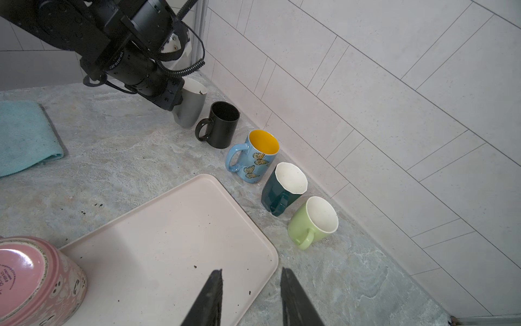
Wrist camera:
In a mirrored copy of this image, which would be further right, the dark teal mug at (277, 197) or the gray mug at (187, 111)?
The gray mug.
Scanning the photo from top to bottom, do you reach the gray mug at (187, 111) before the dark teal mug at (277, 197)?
Yes.
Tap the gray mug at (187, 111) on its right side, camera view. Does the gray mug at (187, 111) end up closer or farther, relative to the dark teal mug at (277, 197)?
Farther.
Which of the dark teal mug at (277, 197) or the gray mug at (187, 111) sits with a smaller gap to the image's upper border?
The gray mug.
